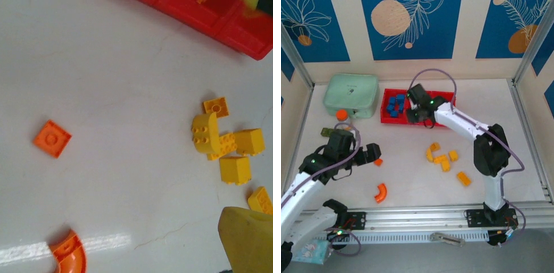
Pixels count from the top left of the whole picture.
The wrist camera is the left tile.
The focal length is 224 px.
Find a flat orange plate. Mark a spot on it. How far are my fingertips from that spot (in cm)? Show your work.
Where the fingertips would meet: pixel (106, 219), depth ≈ 9.4 cm
Flat orange plate: pixel (52, 138), depth ≈ 24.9 cm
Forward = object depth - fingertip depth = 24.9 - 9.4 = 15.5 cm
Right of the fingertips ≈ -5.8 cm
Down from the fingertips ≈ -3.2 cm
Straight-line distance = sqrt(forward^2 + right^2 + down^2) = sqrt(15.5^2 + (-5.8)^2 + (-3.2)^2) = 16.9 cm
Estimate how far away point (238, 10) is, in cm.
32.4
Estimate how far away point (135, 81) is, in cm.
31.1
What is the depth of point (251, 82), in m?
0.43
